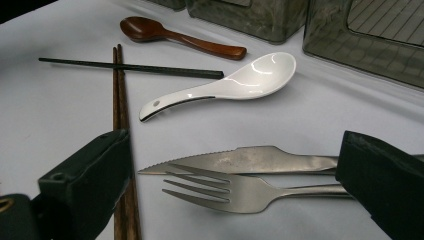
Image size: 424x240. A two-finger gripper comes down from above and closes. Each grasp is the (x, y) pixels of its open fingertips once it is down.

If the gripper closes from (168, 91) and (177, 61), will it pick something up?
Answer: No

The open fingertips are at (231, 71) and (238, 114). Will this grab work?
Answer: Yes

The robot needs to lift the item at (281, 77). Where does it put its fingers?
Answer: [[214, 78], [216, 115]]

